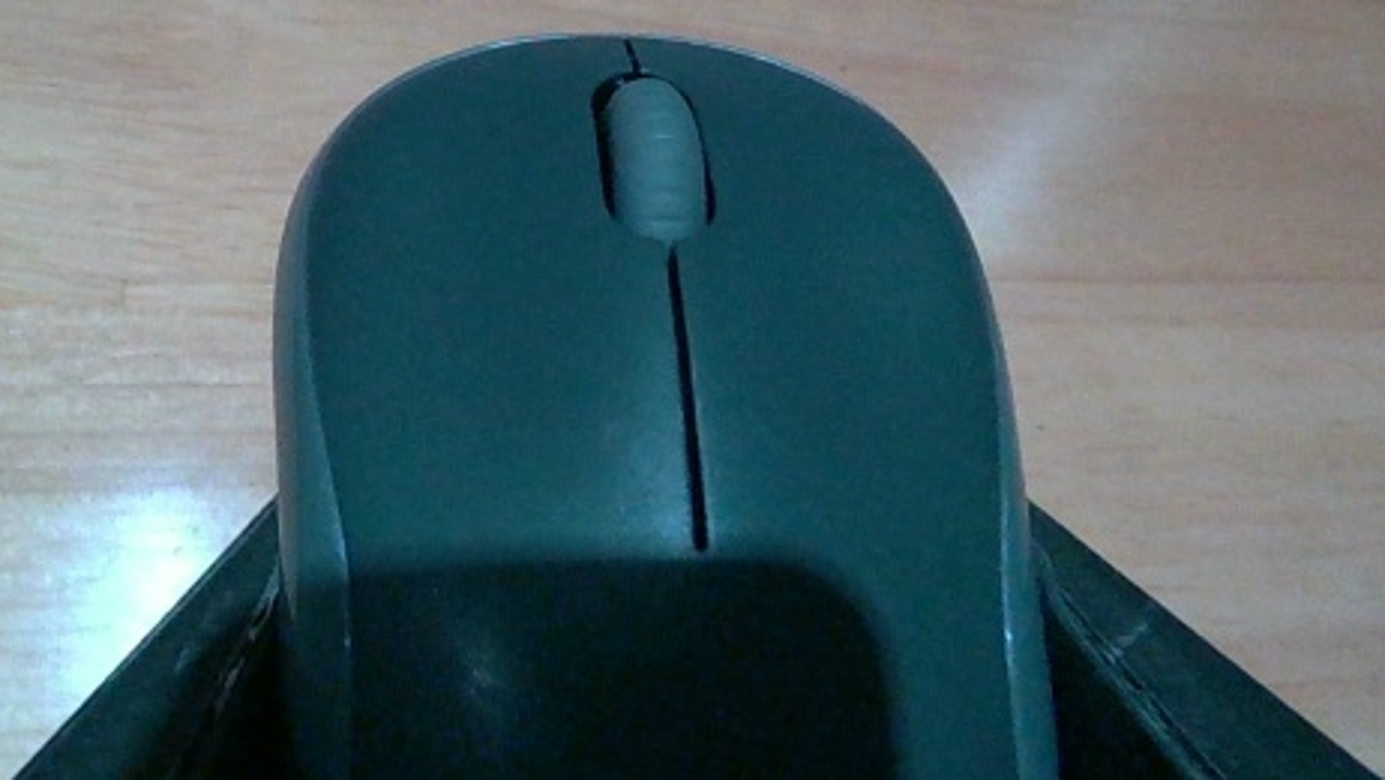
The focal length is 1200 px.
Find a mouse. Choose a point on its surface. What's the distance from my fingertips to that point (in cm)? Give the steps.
Where the fingertips would meet: at (630, 522), depth ≈ 10.0 cm
Mouse: at (661, 616), depth ≈ 7.3 cm
Forward = object depth - fingertip depth = 7.3 - 10.0 = -2.7 cm
Right of the fingertips ≈ 0.0 cm
Down from the fingertips ≈ 0.0 cm
Distance = √(forward² + right² + down²) = √((-2.7)² + 0.0² + 0.0²) = 2.7 cm
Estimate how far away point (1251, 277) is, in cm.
17.6
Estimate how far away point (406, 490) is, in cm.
7.7
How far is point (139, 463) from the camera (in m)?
0.124
